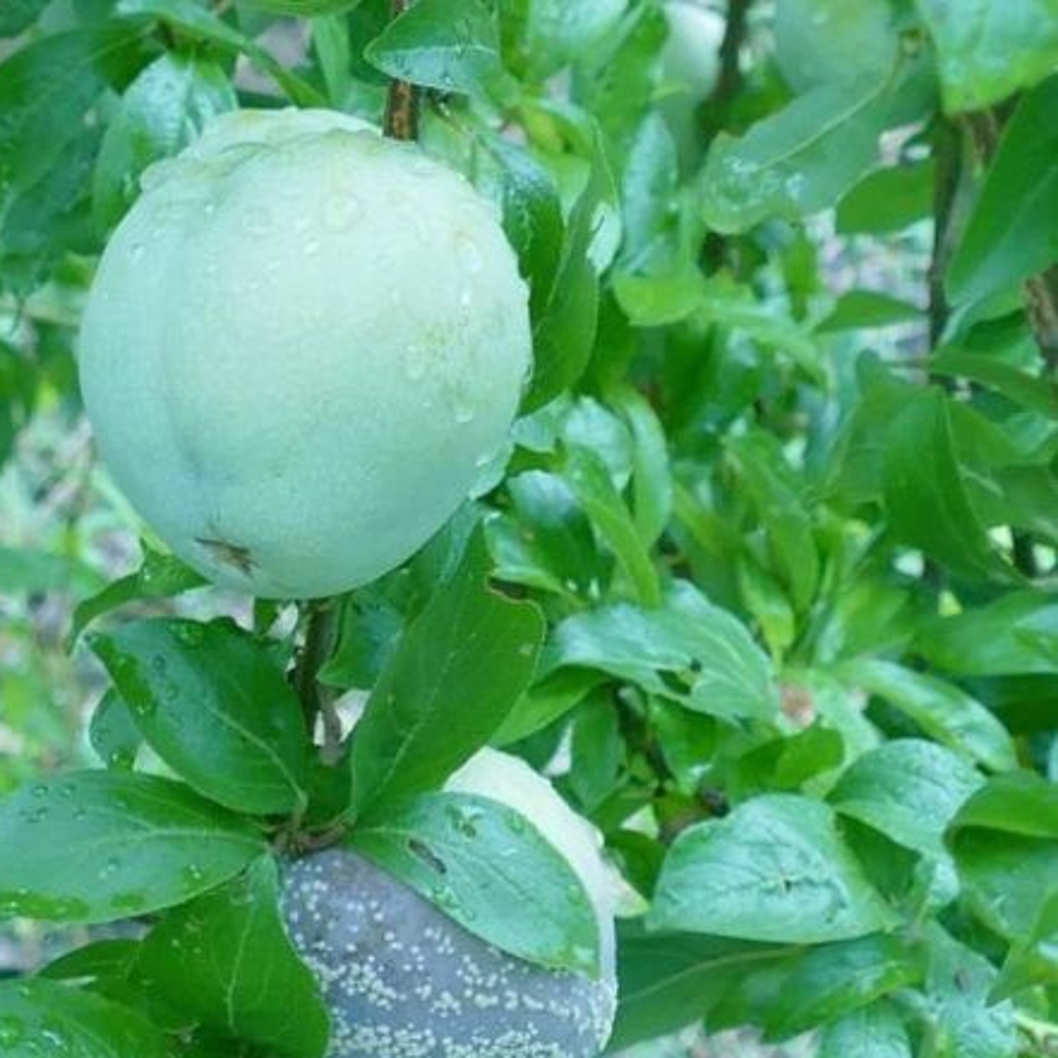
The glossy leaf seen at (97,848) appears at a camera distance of 415 mm.
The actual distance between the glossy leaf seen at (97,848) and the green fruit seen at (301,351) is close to 73 mm.
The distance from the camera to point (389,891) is 417 mm.
